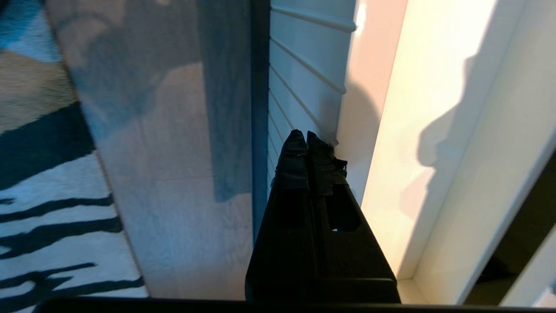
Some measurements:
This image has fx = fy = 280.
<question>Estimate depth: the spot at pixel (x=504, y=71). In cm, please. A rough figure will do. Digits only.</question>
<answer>23</answer>
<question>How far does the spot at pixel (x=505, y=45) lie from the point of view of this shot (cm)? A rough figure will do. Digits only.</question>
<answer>23</answer>
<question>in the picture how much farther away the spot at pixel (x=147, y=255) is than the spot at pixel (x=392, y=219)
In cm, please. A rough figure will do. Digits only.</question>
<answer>33</answer>
